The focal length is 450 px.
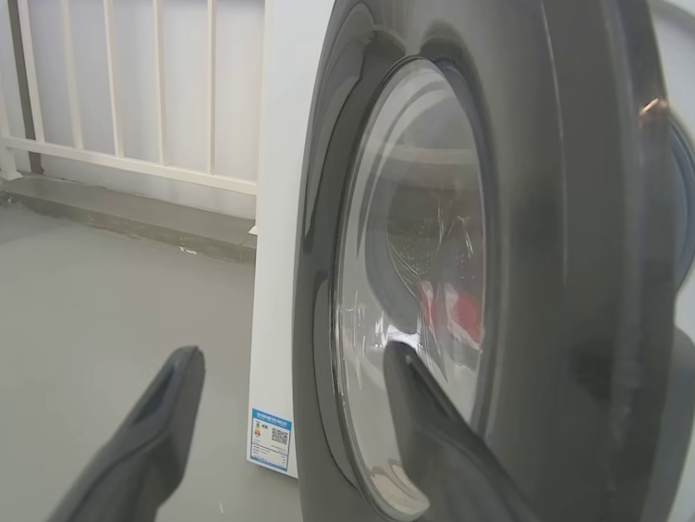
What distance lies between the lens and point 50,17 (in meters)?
1.491

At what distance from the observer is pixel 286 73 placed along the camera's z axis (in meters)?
0.495

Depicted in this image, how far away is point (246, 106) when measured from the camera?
1.454 metres

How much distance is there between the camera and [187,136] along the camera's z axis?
1.534 meters

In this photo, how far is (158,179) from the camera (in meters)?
1.692

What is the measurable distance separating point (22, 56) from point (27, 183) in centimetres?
49.2

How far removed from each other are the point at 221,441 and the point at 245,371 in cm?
21.8

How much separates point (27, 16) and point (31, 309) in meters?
1.075

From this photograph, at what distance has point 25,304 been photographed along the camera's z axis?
1.123 metres

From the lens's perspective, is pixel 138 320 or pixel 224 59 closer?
pixel 138 320

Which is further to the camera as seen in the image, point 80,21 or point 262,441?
point 80,21

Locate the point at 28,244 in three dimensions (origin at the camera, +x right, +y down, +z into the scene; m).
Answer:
(-1.103, -0.060, 1.474)

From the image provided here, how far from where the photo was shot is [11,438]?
70.1cm

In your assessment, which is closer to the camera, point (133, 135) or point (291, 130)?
point (291, 130)

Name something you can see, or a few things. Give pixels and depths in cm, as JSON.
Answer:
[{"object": "white railing", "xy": [113, 68], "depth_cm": 148.8}, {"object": "blue label", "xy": [270, 439], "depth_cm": 67.2}]

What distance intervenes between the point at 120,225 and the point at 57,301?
496 mm

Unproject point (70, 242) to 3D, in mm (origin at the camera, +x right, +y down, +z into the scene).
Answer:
(-976, -70, 1525)

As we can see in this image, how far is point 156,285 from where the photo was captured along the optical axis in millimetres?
1317
